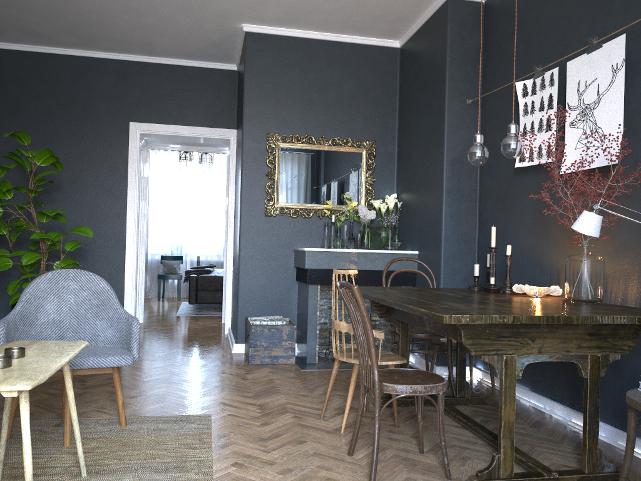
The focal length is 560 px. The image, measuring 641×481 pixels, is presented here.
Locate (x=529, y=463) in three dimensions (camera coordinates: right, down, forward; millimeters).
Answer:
(897, 915, 2378)

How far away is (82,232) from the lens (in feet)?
15.3

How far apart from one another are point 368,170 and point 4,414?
153 inches

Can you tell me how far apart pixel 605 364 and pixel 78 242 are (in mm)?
4354

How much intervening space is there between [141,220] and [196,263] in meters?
3.77

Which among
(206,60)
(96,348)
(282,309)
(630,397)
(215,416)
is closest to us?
(630,397)

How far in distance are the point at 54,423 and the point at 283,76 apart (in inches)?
140

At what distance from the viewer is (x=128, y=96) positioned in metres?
5.98

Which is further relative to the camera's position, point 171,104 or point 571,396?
point 171,104

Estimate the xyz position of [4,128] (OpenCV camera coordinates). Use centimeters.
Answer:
(-326, -125, 573)

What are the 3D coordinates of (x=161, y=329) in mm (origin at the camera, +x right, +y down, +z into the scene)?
(-1820, 921, 6365)

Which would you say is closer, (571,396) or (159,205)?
(571,396)

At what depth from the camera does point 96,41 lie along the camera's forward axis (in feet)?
18.4

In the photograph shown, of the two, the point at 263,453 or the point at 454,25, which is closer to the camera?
the point at 263,453

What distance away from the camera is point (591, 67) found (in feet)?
9.77

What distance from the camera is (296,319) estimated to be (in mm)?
5200

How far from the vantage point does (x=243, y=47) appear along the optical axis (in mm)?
5361

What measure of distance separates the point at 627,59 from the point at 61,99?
5280 mm

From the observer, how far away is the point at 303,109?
521cm

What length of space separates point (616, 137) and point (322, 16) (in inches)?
122

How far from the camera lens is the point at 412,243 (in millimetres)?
4941

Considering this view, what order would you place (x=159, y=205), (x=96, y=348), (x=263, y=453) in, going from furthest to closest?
(x=159, y=205) → (x=96, y=348) → (x=263, y=453)

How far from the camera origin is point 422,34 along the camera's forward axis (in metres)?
4.85
